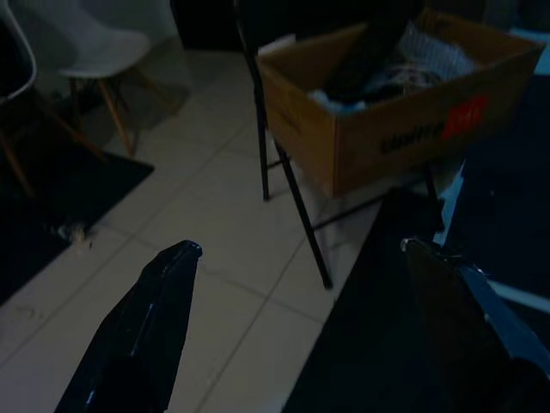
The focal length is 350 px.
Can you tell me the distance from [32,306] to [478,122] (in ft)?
4.101

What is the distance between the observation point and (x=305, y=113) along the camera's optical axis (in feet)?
1.970

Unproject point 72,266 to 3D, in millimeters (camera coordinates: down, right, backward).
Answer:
(190, -662, -1126)

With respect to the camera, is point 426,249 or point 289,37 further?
point 289,37

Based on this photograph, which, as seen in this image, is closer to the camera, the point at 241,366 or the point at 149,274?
the point at 149,274

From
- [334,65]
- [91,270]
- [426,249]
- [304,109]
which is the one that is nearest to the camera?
[426,249]

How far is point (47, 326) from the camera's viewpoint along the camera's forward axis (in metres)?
0.981

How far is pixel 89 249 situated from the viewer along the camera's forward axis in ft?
3.838

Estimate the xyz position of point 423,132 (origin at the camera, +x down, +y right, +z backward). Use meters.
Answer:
(-0.130, 0.253, -0.620)

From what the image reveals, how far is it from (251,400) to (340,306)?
0.306 metres

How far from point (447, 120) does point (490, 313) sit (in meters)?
0.631

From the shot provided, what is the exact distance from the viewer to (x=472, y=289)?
7.5cm

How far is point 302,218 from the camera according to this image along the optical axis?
0.881 m

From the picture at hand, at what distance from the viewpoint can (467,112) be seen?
0.632 m

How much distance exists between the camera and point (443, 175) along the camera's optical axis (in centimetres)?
116.0

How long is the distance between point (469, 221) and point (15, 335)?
1.332 m

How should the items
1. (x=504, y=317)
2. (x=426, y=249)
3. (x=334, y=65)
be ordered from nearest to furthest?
(x=504, y=317) → (x=426, y=249) → (x=334, y=65)

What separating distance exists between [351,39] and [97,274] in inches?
38.61

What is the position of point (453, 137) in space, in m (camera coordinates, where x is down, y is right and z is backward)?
(-0.132, 0.330, -0.669)

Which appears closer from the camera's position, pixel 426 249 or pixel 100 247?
pixel 426 249

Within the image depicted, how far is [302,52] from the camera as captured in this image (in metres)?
0.752

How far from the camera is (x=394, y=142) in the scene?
602 millimetres

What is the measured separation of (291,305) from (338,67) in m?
0.597
